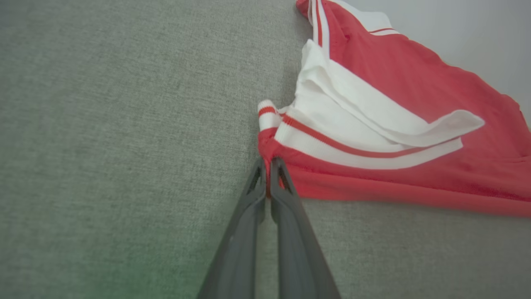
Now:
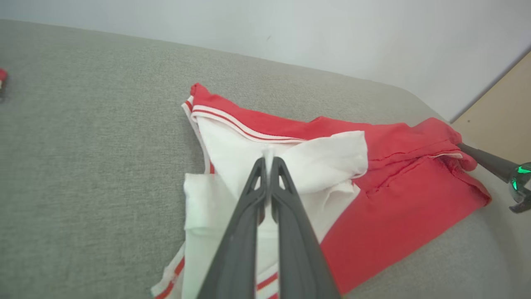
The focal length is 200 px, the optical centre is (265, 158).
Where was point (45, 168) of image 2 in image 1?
[166, 12]
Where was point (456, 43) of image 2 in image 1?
out of view
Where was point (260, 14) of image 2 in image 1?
out of view
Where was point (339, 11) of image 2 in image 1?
out of view
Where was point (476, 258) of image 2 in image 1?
out of view
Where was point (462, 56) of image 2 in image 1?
out of view
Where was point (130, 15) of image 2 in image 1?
out of view
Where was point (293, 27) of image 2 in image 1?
out of view
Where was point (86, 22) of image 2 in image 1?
out of view
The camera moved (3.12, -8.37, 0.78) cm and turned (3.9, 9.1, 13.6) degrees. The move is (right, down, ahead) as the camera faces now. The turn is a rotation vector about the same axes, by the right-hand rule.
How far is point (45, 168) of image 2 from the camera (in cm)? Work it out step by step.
Match in image 1: (166, 12)
Lens distortion: too large to triangulate
Estimated depth: about 12.8 cm
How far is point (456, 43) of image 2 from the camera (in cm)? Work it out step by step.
Match in image 1: out of view, so can't triangulate
Estimated depth: about 72.1 cm
